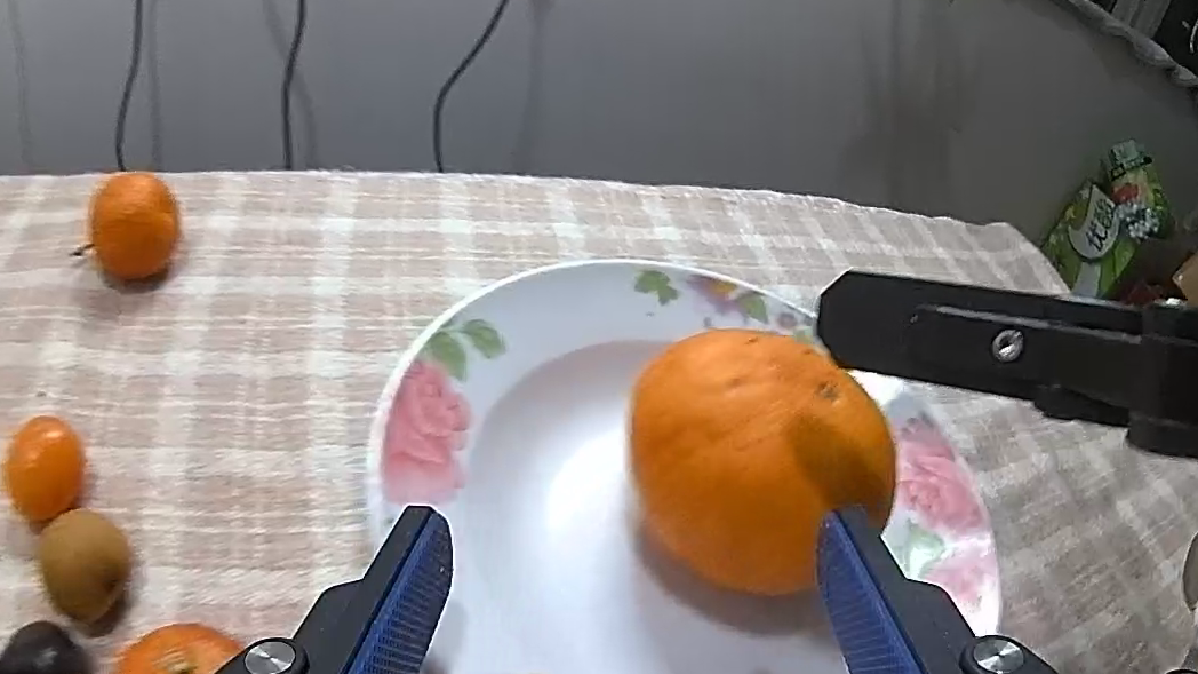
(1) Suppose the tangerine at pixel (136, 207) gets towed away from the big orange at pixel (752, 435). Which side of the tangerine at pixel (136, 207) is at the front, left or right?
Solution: left
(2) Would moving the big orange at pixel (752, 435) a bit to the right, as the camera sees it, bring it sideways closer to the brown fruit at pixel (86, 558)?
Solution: no
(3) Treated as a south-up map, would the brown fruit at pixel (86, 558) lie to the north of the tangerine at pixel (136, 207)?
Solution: yes
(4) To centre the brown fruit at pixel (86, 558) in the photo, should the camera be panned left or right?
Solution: left
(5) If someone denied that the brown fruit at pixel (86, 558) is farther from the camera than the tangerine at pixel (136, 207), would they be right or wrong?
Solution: right
